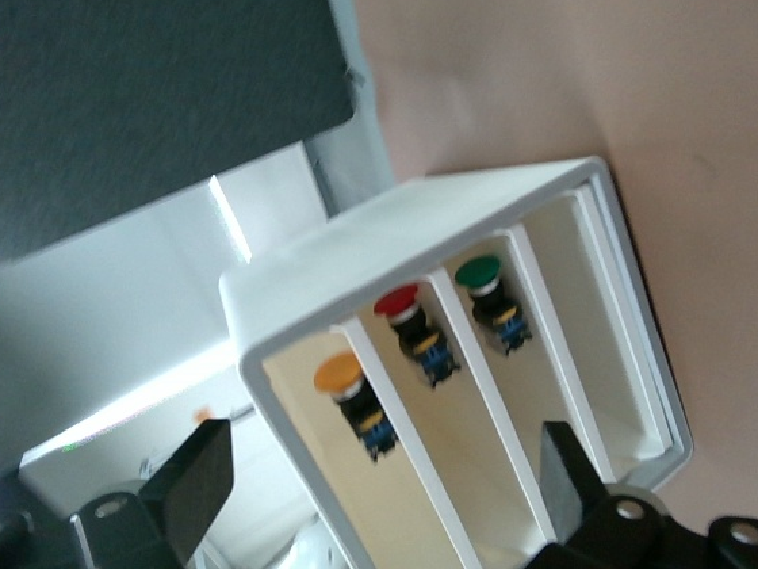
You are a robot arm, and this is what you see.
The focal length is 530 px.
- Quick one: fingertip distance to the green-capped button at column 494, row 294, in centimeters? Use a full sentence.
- The green-capped button at column 494, row 294 lies roughly 26 cm from the fingertips.
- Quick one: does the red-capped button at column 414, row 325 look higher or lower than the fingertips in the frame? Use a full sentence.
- The red-capped button at column 414, row 325 is higher in the frame.
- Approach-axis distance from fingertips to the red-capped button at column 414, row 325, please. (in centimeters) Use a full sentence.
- The remaining forward travel before the fingers are even with the red-capped button at column 414, row 325 is 24 cm.
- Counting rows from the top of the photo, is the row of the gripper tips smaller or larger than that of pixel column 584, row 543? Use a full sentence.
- The row number is smaller for the gripper tips.
